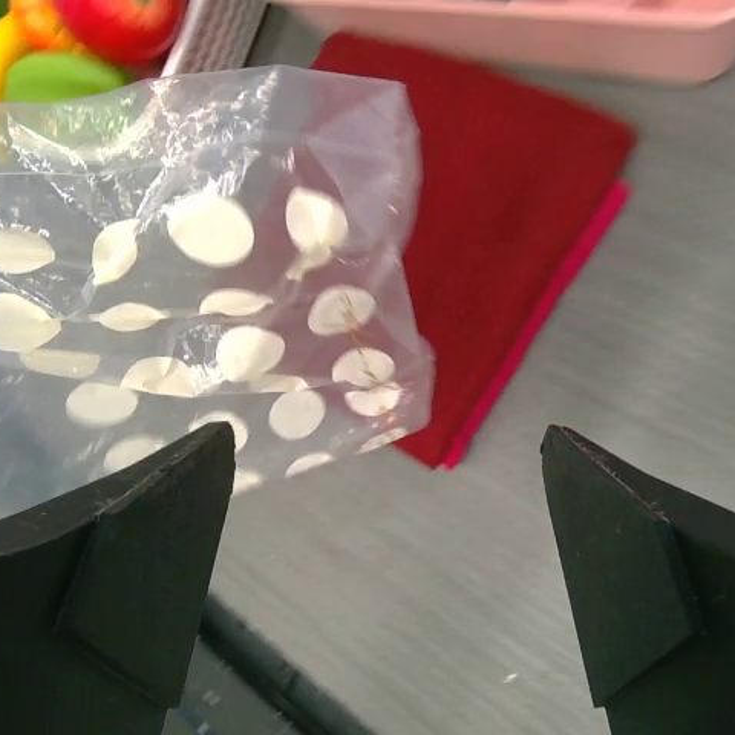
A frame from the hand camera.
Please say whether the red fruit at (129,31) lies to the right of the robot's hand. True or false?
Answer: False
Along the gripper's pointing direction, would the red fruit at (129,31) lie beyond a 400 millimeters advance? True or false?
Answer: False
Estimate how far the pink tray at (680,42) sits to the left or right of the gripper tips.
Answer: 149 millimeters to the right
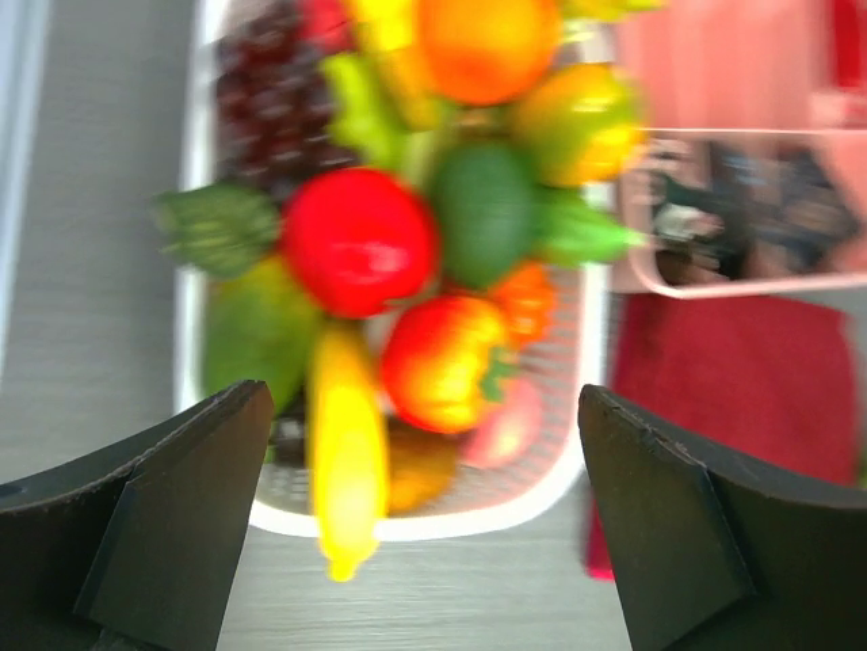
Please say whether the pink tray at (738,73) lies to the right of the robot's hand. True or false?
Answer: True
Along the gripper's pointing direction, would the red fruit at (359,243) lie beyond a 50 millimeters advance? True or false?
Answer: True
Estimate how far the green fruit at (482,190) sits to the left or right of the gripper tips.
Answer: 29 millimeters to the right
